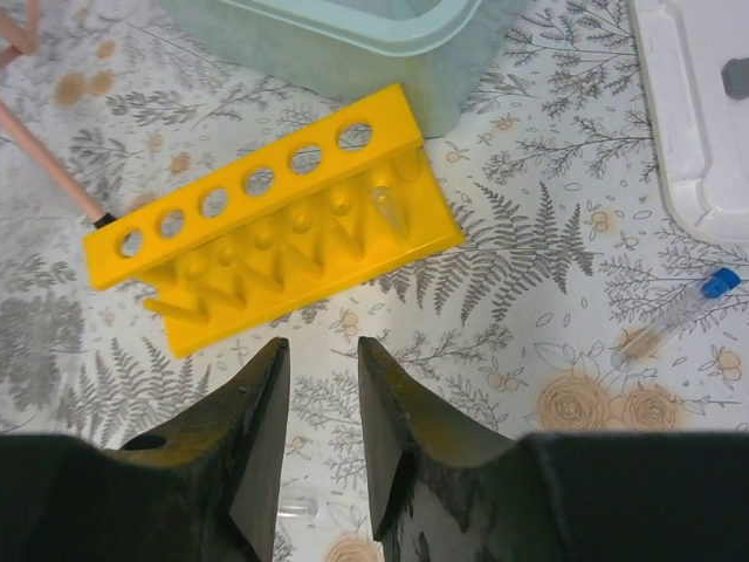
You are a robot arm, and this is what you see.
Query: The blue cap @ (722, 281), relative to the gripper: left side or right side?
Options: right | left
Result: right
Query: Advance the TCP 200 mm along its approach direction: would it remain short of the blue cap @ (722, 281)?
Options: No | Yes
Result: No
